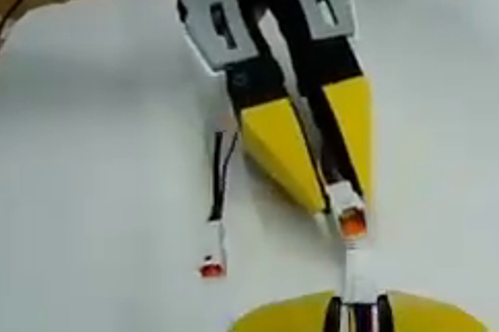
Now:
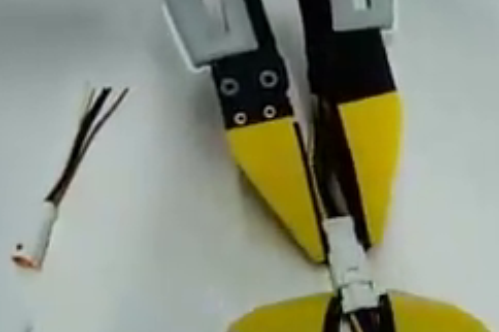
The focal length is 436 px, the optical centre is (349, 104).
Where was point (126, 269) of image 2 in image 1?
[303, 256]
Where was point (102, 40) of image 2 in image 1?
[188, 95]
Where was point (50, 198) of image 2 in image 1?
[211, 221]
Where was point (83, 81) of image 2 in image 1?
[190, 129]
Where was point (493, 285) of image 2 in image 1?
out of view
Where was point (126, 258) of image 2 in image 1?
[300, 249]
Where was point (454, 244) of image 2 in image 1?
out of view
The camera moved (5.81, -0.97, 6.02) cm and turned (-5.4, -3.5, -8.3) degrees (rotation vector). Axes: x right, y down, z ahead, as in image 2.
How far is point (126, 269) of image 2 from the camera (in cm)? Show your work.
In image 1: (303, 256)
Lens distortion: too large to triangulate
Depth by eye ~ 12.5 cm
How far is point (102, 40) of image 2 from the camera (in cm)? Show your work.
In image 1: (188, 95)
Lens distortion: too large to triangulate
Depth by eye ~ 22.8 cm
